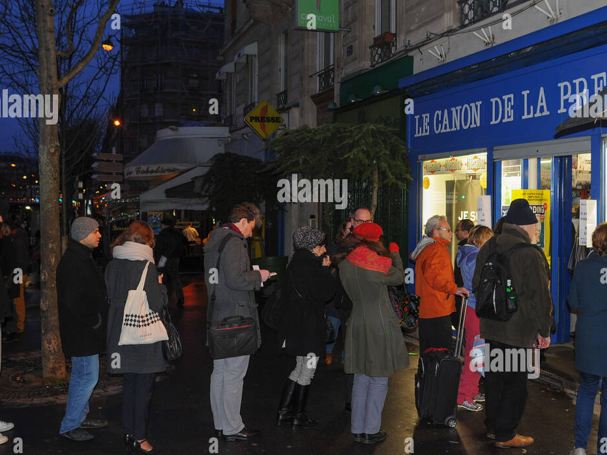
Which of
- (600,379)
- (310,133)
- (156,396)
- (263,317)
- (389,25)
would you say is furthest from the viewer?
(389,25)

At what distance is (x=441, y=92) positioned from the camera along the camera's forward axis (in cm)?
1151

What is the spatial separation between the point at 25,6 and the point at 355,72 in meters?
7.52

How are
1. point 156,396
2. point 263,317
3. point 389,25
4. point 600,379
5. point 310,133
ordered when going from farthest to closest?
point 389,25
point 310,133
point 156,396
point 263,317
point 600,379

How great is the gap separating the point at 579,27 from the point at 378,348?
513cm

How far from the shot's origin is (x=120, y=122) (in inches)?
989

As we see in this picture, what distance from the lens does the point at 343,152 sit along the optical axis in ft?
35.1

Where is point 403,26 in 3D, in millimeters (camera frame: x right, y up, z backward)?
(1953, 3937, -12766)

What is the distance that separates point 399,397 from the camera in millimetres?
7098

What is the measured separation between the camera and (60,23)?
15.0 meters

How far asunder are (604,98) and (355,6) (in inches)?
380

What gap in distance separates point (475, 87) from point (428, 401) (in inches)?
243

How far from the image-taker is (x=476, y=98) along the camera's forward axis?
1049 centimetres

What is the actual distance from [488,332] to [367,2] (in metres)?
10.5

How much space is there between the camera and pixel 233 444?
559 cm

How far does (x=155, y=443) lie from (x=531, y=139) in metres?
6.52

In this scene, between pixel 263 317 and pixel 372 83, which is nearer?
pixel 263 317

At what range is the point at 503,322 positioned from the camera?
5.41 m

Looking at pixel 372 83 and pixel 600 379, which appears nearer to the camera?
pixel 600 379

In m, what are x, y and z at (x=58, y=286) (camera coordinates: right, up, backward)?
(-2.12, -0.51, -5.70)

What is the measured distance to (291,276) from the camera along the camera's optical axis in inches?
234

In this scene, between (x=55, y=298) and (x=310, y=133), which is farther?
(x=310, y=133)

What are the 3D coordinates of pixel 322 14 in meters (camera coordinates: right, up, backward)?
(0.42, 4.77, -14.58)
